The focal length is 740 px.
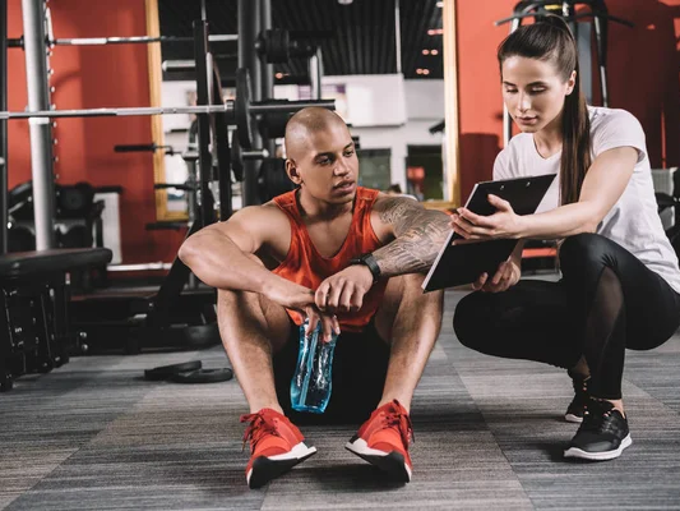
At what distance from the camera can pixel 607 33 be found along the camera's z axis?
20.7 ft

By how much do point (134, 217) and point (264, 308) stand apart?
16.8 feet

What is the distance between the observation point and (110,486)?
61.2 inches

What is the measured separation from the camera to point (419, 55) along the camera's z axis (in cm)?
927

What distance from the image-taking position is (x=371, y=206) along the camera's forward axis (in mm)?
1904

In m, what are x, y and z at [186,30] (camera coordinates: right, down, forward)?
(-1.83, -2.70, 8.89)

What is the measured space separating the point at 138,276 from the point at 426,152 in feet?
10.8

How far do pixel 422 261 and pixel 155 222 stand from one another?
4834mm

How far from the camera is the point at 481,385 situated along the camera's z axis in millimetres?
2502

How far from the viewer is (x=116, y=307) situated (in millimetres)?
3657

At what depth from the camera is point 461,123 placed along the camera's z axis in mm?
6563

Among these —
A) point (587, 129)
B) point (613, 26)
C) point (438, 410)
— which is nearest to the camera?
point (587, 129)

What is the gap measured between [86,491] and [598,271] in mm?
1170

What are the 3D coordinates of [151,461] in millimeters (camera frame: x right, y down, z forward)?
(-439, 478, 1725)

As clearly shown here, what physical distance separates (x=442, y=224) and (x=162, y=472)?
86 centimetres

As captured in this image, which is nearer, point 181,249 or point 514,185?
point 514,185

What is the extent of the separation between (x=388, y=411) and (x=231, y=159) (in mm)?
2319

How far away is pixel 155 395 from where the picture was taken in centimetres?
254

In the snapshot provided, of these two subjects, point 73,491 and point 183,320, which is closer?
point 73,491

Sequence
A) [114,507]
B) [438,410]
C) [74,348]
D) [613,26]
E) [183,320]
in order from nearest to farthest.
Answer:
1. [114,507]
2. [438,410]
3. [74,348]
4. [183,320]
5. [613,26]

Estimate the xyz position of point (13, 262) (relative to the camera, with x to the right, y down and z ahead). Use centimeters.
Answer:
(-114, 2, 258)

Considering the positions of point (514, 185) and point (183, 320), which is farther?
point (183, 320)

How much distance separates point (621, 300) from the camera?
1613 millimetres
